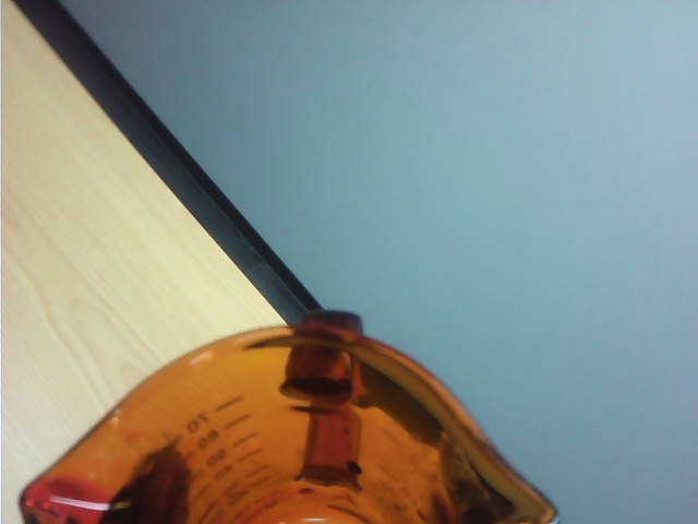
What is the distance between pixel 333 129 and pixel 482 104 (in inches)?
19.40

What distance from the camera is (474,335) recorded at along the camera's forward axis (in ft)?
5.437

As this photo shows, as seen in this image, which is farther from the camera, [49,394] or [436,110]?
[436,110]

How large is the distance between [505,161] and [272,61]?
2.748 ft

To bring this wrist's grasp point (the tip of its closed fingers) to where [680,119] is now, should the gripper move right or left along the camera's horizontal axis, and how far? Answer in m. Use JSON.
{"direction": "right", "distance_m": 0.793}

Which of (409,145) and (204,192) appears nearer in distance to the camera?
(409,145)

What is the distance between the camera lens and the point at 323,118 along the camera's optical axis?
1.641 metres

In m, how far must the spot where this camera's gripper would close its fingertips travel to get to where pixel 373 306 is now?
1.711

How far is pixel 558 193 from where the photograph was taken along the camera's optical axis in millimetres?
1383

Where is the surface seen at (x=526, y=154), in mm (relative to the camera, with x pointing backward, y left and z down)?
(-1387, -476, -295)

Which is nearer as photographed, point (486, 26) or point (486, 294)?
point (486, 26)

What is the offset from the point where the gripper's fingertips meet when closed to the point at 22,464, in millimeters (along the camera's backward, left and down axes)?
(-213, 199, 90)

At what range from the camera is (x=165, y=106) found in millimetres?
1925

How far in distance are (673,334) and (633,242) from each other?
0.289 metres

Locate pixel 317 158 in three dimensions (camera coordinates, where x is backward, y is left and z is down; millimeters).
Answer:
(-1698, 128, -348)

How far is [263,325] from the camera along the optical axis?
0.540 meters

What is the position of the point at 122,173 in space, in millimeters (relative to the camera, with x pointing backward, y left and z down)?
(-556, 260, -98)

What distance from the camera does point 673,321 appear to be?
4.503ft

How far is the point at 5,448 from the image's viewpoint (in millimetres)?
309

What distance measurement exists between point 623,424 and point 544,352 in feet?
1.035

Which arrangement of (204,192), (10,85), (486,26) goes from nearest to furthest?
(10,85), (486,26), (204,192)

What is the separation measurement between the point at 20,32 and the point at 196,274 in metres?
0.388

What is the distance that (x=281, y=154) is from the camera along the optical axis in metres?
1.759

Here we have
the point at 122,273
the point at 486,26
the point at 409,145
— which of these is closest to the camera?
the point at 122,273

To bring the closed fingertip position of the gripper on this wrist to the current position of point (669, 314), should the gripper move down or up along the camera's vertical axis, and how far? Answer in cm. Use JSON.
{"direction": "down", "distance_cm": 11.2}

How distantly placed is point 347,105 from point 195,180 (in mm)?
743

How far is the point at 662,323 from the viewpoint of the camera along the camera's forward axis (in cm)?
138.5
